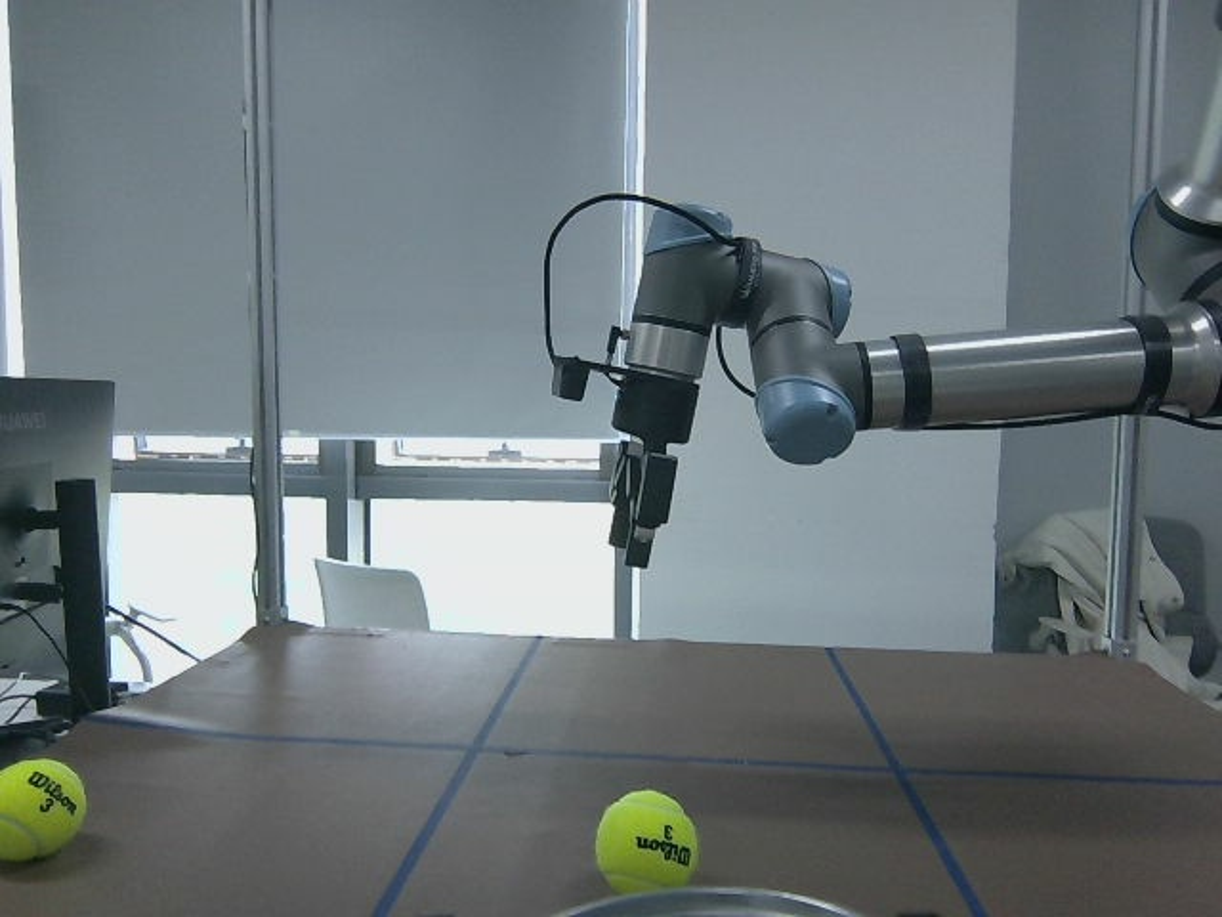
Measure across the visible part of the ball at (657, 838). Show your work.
Real span ≈ 6.6 cm
Endpoints: (597, 845), (695, 835)
Span in the image = √((695 − 597)² + (845 − 835)²) = 99 px
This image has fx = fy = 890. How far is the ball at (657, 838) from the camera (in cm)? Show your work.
Distance = focal length × real span ÷ span in the image = 890 × 6.6 ÷ 99 = 59.3 cm
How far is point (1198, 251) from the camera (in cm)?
76.6
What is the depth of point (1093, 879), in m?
0.634
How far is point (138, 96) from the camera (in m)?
2.425
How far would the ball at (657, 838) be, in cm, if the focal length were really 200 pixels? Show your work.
Distance = focal length × real span ÷ span in the image = 200 × 6.6 ÷ 99 = 13.3 cm
